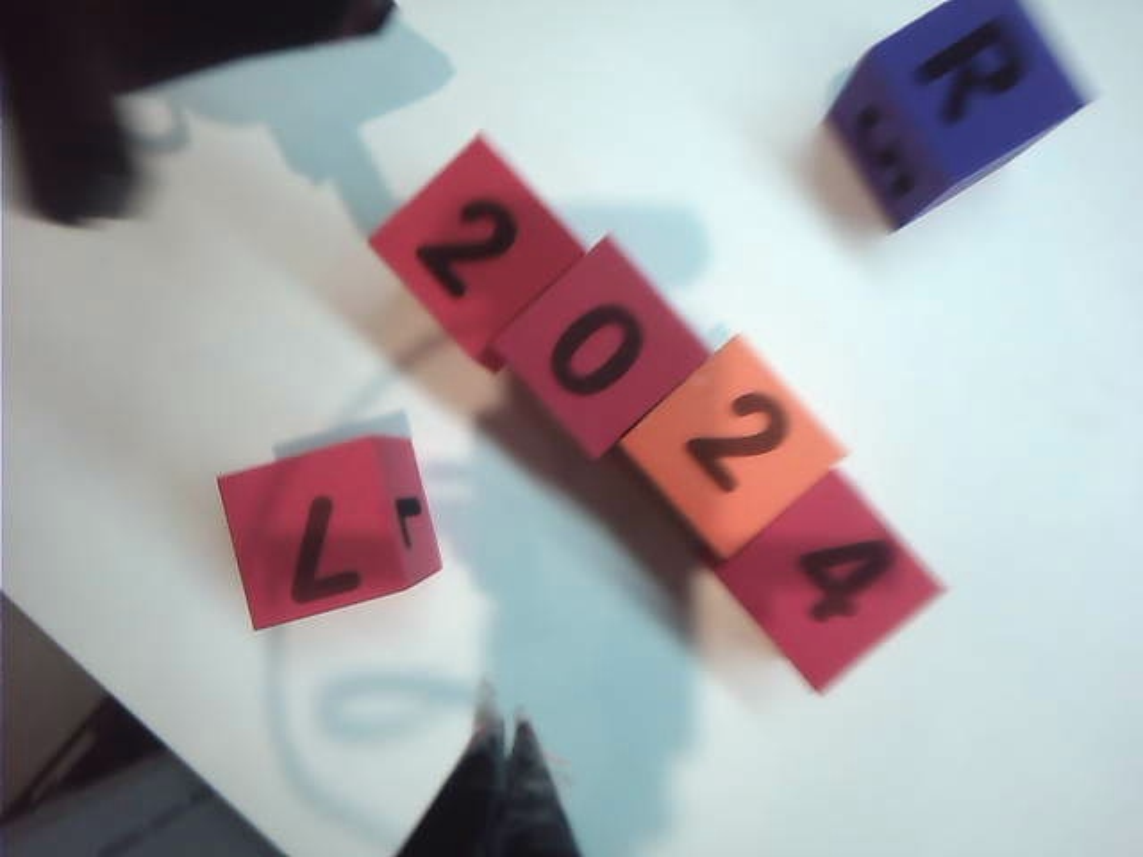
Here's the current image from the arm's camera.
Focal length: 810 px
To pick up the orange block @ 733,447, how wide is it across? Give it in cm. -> The orange block @ 733,447: about 5.0 centimeters.
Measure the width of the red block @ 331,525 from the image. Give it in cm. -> Around 6.5 centimeters, I'd say.
